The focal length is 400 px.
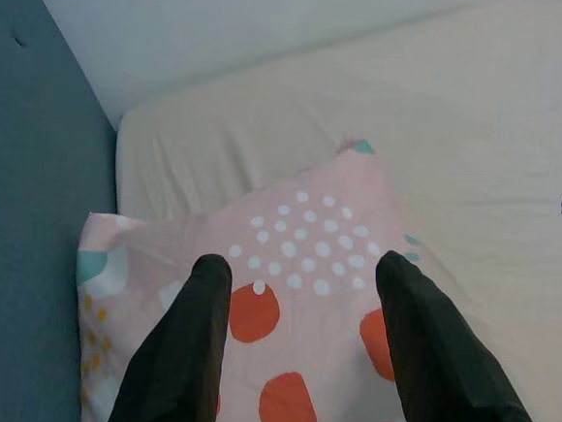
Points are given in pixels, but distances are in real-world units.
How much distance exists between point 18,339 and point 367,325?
0.857ft

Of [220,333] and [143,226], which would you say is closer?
[220,333]

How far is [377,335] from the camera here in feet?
0.952

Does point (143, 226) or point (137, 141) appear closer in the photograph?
point (143, 226)

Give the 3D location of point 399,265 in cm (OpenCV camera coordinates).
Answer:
(2.9, 1.3, 9.8)

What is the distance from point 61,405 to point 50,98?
1.323 ft

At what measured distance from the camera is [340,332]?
0.954ft

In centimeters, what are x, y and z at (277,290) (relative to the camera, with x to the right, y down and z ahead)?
(-0.3, 6.3, 31.4)

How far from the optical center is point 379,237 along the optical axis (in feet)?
1.175

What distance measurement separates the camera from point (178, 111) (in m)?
0.784

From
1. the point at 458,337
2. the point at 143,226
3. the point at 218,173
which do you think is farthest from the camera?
the point at 218,173

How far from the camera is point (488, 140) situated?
605 mm

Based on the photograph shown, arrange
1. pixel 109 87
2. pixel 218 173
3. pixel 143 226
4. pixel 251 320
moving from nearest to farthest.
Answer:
pixel 251 320, pixel 143 226, pixel 218 173, pixel 109 87

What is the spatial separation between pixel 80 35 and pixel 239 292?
0.655m

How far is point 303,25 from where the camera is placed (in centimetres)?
85.8

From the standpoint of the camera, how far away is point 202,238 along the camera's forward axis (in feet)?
1.175

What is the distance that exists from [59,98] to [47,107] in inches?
2.65

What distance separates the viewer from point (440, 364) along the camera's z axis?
0.068 m

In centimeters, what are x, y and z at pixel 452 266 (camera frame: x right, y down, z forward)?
(20.4, 6.6, 47.2)

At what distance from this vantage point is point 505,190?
0.536 meters

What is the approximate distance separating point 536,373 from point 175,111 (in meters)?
0.706

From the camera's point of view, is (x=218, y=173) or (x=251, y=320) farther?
(x=218, y=173)

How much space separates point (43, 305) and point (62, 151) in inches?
9.38
